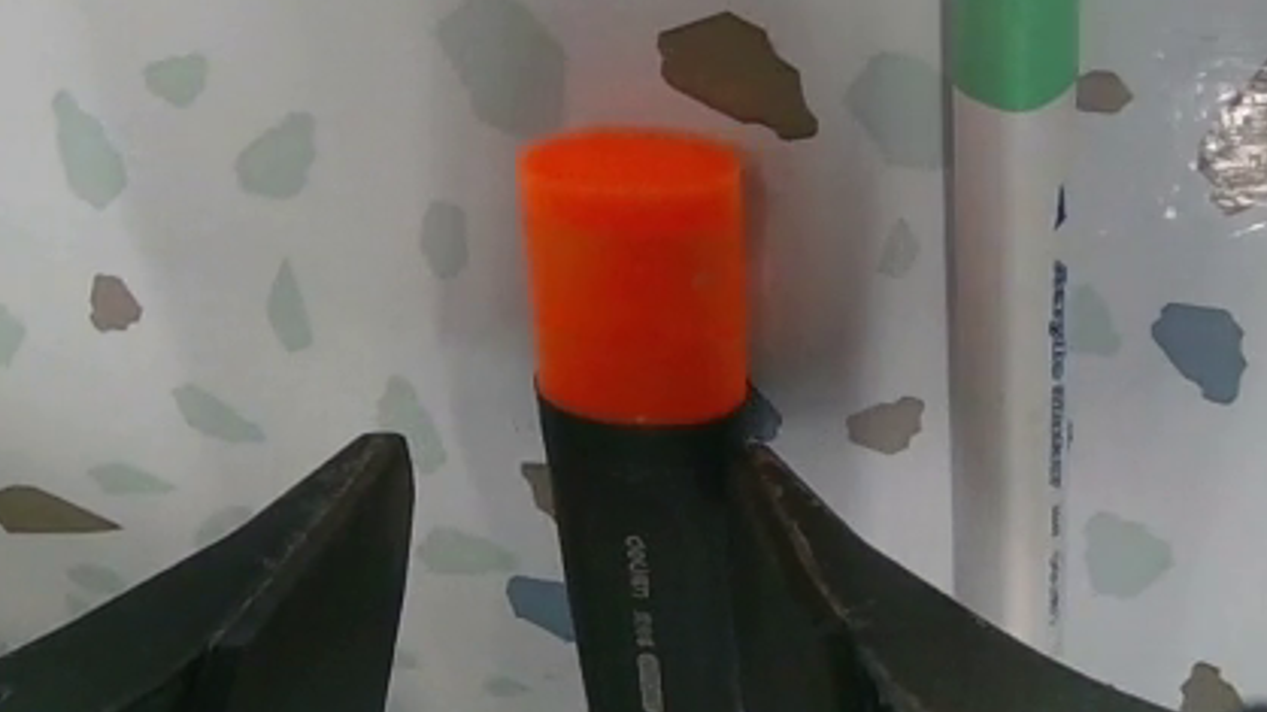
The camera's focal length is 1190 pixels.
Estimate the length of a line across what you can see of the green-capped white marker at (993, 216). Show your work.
True size ≈ 1.3 cm
Edges: (950, 216), (1062, 216)
Size in pixels = 1062 − 950 = 112 px
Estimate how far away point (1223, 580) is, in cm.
15.9
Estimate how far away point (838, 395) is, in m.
0.157
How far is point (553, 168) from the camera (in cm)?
13.2
